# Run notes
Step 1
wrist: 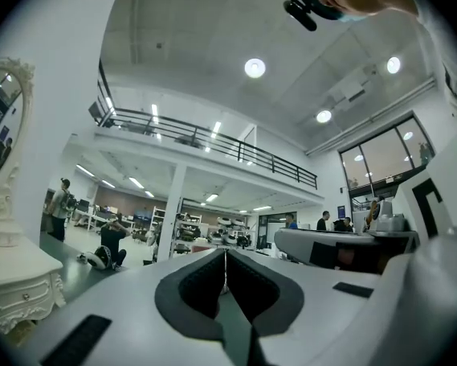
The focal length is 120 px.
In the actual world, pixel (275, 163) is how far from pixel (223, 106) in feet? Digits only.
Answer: 8.8
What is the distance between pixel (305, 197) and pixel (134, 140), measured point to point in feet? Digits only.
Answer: 17.7
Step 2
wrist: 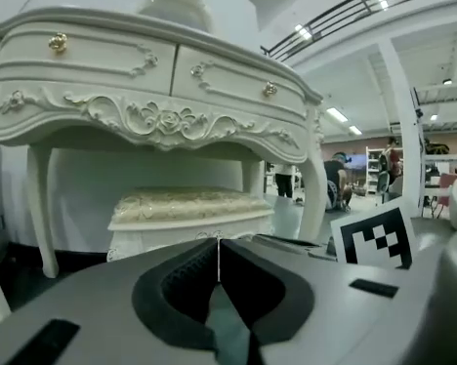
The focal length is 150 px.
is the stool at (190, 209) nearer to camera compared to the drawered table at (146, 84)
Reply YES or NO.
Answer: NO
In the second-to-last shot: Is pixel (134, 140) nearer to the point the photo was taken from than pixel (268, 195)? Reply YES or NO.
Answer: YES
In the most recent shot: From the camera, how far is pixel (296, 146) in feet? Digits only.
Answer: 1.1
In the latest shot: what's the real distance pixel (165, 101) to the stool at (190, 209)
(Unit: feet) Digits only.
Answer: 0.6
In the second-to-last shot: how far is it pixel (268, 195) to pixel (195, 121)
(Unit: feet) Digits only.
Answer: 13.2
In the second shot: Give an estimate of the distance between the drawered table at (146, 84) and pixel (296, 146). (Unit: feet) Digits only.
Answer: 1.1
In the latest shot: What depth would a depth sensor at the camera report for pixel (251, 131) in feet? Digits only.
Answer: 0.9
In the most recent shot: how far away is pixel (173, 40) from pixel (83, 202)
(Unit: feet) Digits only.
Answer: 2.1
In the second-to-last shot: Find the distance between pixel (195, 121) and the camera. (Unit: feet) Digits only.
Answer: 15.0
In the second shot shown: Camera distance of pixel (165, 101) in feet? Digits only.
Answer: 0.7
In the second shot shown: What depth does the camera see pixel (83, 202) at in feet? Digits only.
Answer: 1.4
